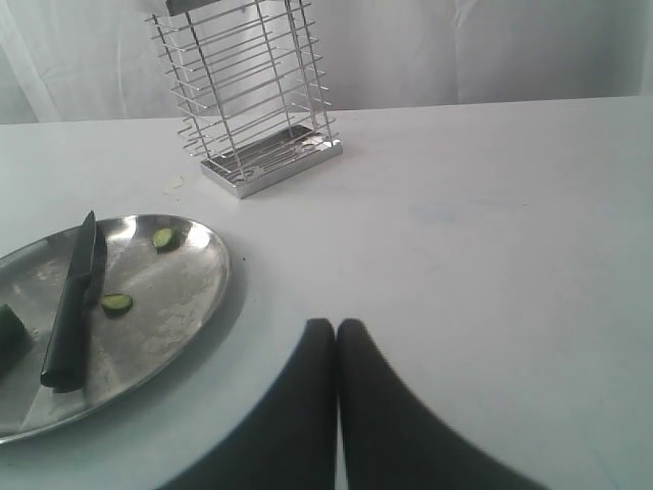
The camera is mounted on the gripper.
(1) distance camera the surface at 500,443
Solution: 27 cm
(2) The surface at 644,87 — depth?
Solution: 68 cm
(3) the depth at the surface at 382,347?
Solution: 34 cm
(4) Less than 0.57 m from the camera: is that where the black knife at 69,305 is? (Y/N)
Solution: Y
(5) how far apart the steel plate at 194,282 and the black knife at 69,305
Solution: 10 cm
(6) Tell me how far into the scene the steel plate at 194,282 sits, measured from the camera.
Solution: 43 cm
